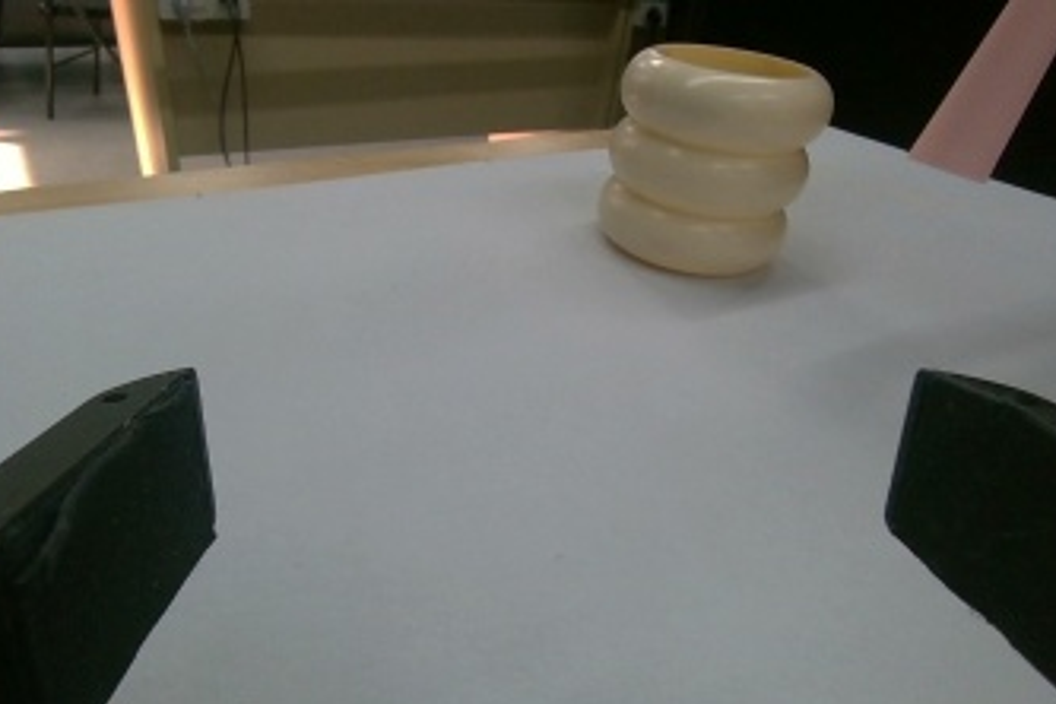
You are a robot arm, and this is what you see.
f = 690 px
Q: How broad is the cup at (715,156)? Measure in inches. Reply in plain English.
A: I'd estimate 3.9 inches.
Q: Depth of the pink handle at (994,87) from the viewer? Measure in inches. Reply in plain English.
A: Estimated at 10.4 inches.
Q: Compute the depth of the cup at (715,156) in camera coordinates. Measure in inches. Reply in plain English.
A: Maybe 12.9 inches.
